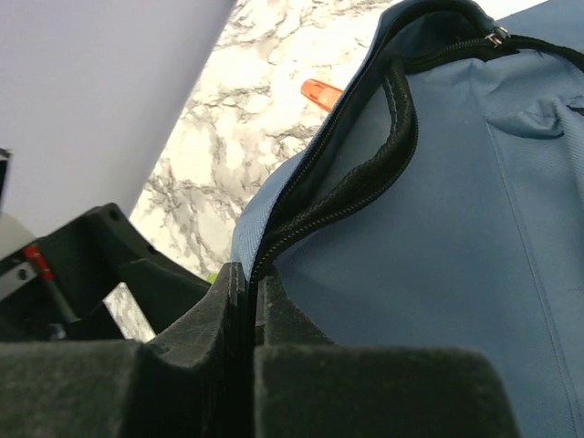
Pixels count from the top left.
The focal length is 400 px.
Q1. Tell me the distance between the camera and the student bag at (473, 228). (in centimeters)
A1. around 25.9cm

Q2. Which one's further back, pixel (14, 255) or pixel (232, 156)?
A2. pixel (232, 156)

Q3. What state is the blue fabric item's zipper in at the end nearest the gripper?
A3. unzipped, gaping open

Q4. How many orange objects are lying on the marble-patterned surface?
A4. There is one orange object on the marble-patterned surface.

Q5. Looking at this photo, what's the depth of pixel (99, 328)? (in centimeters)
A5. around 23.5cm

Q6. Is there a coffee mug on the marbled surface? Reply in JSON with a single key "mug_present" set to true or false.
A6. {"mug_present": false}

